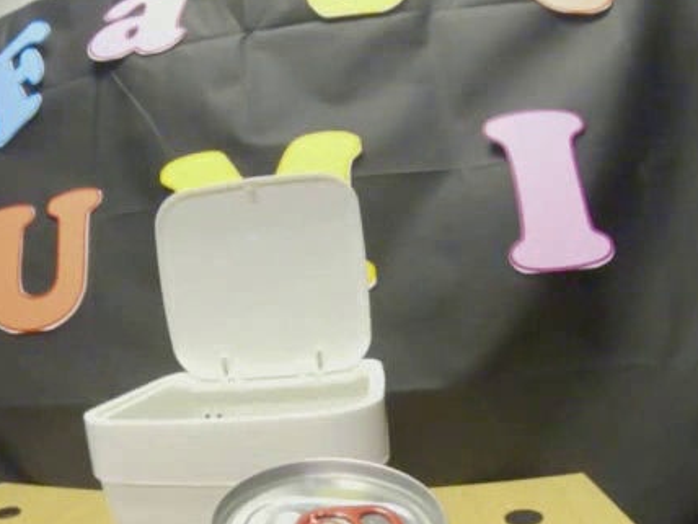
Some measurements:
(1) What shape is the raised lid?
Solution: The raised lid is a square with rounded corners.
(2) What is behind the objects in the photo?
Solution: A black sheet with colourful letters
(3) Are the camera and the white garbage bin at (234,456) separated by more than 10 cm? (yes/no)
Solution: yes
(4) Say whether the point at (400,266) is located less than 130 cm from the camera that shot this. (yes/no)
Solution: yes
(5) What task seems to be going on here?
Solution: It looks like a can with a red pull tab is being put into an open white bin.
